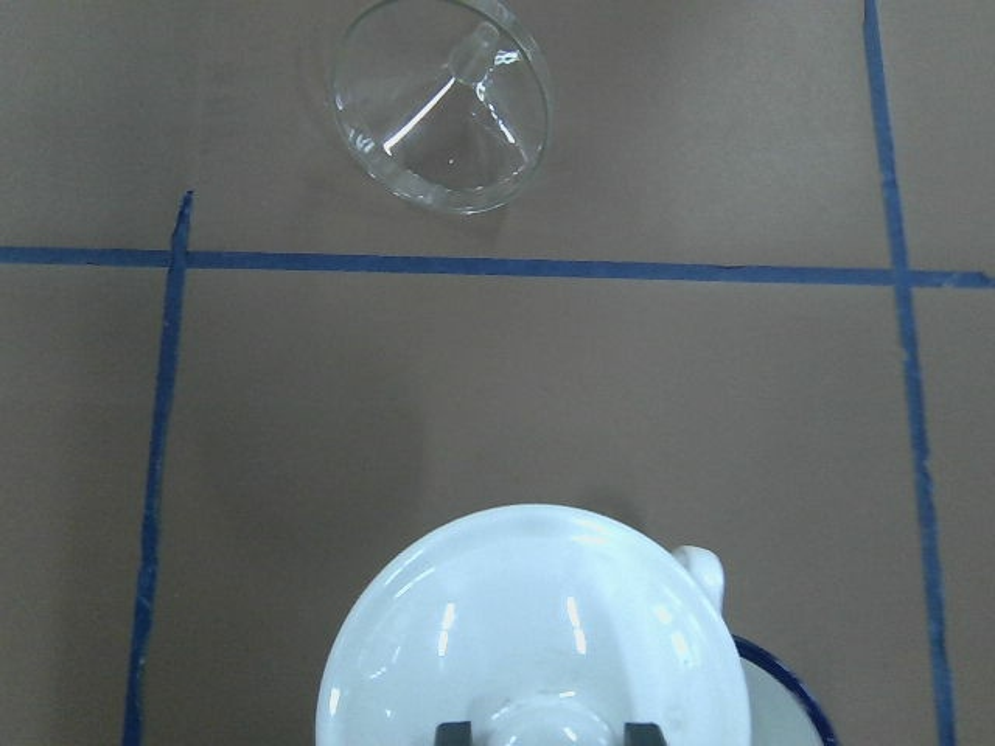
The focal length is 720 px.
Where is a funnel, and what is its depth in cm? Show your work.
Pixel: (440, 81)
Edge pixels: (333, 106), (549, 106)
Apparent span = 549 - 333 = 216 px
Physical span ~ 12.5 cm
Distance = focal length * physical span / apparent span = 720 * 12.5 / 216 = 41.7 cm
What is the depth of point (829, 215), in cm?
40.7
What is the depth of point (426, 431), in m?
0.38
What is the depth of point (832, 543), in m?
0.37
